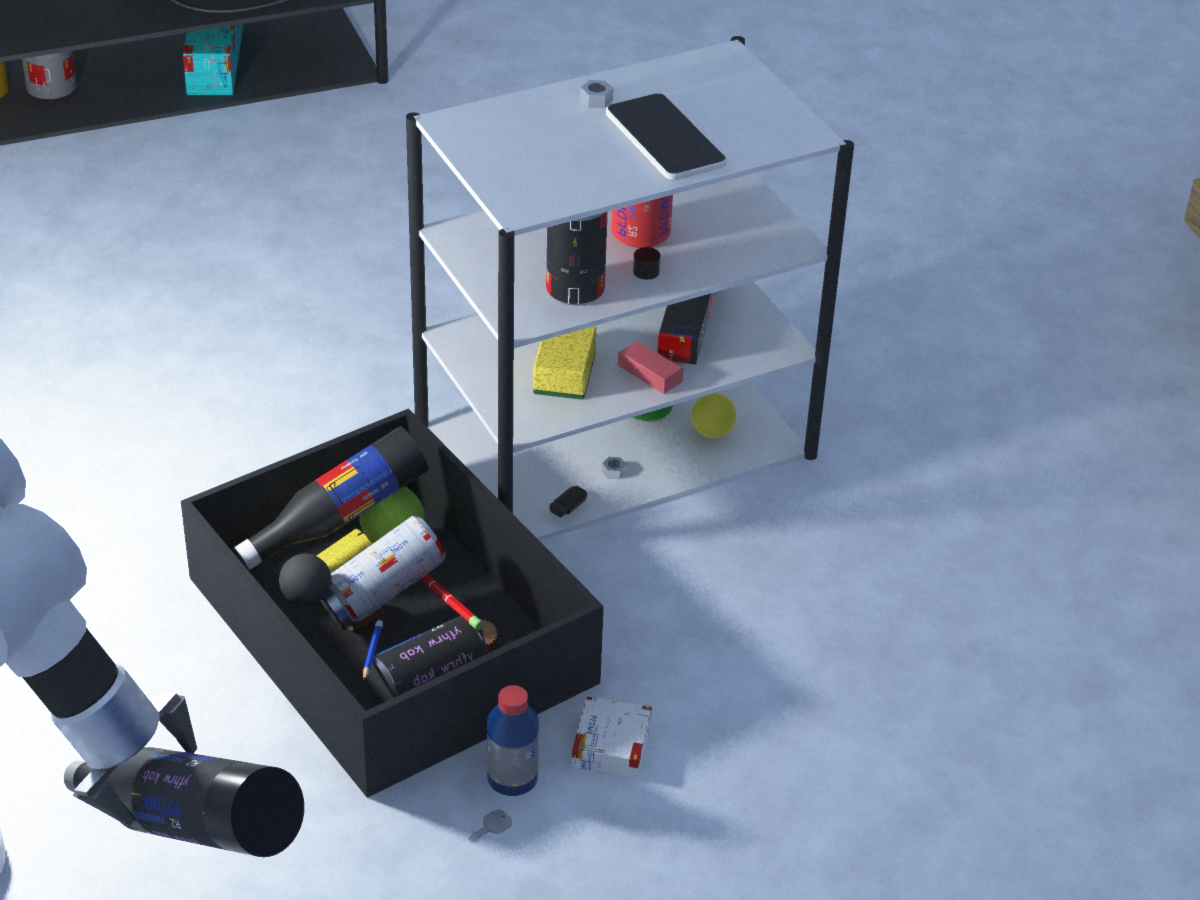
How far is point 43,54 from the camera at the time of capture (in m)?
3.263

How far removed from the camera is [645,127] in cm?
255.5

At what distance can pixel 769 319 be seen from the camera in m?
2.803

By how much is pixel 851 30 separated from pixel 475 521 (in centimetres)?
136.8

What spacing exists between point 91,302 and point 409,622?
750mm

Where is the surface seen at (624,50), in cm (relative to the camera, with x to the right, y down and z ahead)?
(3.8, -62.5, 358.5)

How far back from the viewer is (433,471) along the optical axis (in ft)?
8.846

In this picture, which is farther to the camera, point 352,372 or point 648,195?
point 352,372

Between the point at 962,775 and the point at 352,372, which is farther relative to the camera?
the point at 352,372

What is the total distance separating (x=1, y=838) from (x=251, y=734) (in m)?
0.291

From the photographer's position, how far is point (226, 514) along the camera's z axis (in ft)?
8.590

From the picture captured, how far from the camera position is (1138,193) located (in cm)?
332.1

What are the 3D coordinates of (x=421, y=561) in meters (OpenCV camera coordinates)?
(-0.197, 0.123, 2.532)

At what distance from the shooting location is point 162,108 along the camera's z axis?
3.404 meters

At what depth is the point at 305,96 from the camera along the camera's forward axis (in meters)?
3.455

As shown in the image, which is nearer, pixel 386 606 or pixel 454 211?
pixel 386 606

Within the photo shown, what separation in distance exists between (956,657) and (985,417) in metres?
0.438
